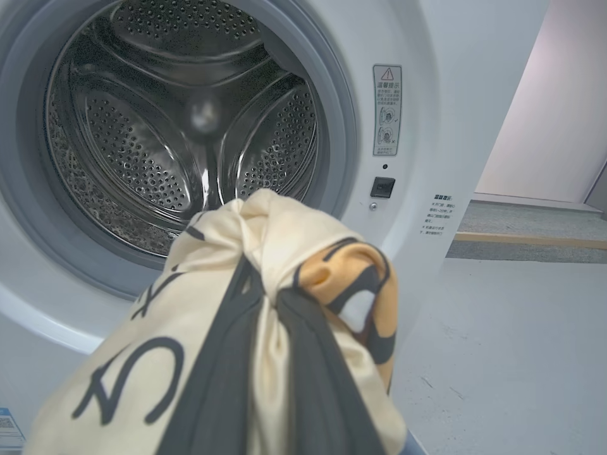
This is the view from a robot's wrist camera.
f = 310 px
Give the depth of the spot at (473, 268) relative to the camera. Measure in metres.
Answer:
About 1.221 m
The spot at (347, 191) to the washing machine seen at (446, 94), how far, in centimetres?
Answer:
About 12.2 cm
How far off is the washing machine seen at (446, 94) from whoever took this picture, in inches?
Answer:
About 11.0 in
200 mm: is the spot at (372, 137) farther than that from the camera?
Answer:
Yes
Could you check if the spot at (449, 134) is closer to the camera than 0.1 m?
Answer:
No
